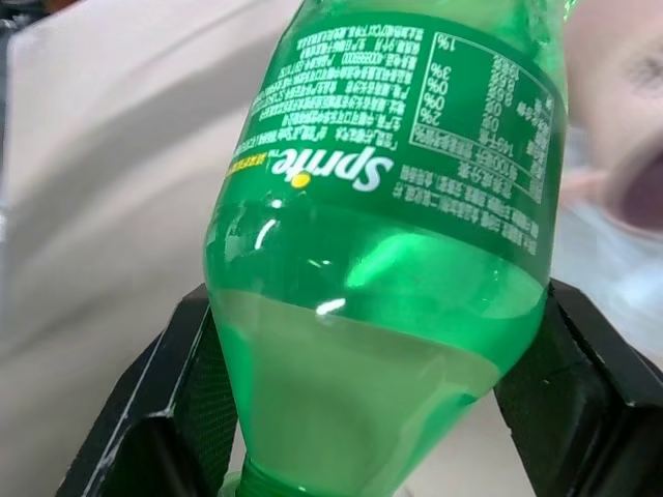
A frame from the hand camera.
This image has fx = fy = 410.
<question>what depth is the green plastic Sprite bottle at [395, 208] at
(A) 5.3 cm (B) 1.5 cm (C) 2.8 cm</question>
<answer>(A) 5.3 cm</answer>
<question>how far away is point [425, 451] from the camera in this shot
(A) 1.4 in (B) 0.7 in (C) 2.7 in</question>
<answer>(C) 2.7 in</answer>
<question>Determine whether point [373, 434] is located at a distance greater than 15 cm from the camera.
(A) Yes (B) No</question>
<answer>(B) No</answer>
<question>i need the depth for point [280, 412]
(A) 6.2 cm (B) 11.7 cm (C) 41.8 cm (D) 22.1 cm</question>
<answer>(A) 6.2 cm</answer>
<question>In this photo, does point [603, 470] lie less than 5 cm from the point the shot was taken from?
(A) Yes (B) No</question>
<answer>(B) No</answer>
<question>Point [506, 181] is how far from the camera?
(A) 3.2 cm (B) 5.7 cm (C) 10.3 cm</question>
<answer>(B) 5.7 cm</answer>
